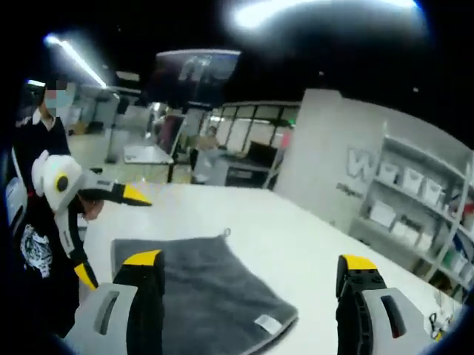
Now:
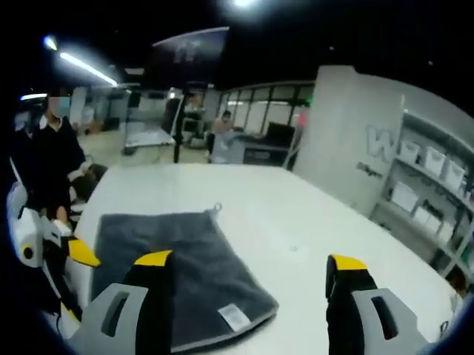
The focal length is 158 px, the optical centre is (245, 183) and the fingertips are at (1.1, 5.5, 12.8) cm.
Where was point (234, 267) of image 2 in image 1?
[255, 284]
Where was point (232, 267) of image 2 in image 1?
[253, 284]
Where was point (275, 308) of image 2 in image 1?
[297, 312]
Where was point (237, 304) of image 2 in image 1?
[267, 313]
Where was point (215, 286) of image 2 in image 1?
[245, 302]
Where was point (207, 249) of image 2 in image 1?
[227, 270]
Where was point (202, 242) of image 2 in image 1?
[222, 265]
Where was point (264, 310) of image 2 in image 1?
[289, 315]
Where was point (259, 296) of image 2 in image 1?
[282, 305]
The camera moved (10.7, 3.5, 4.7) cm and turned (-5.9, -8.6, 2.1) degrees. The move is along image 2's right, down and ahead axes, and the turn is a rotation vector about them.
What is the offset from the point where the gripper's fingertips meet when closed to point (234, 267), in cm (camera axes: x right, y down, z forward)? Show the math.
Match in image 1: (255, 284)
Lens distortion: too large to triangulate
Depth ≈ 28.4 cm
Right of the camera ≈ -2.3 cm
Down from the camera ≈ 16.8 cm
Offset = (right, down, depth) - fingertips = (-2.3, 16.8, 28.4) - (1.1, 5.5, 12.8) = (-3.4, 11.3, 15.6) cm
Between the fingers? no
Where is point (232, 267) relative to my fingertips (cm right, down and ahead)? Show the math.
Match in image 1: (253, 284)
Lens distortion: too large to triangulate
Depth ≈ 28.4 cm
Right of the camera ≈ -2.6 cm
Down from the camera ≈ 16.8 cm
Offset = (right, down, depth) - fingertips = (-2.6, 16.8, 28.4) - (1.1, 5.5, 12.8) = (-3.7, 11.3, 15.6) cm
Between the fingers? no
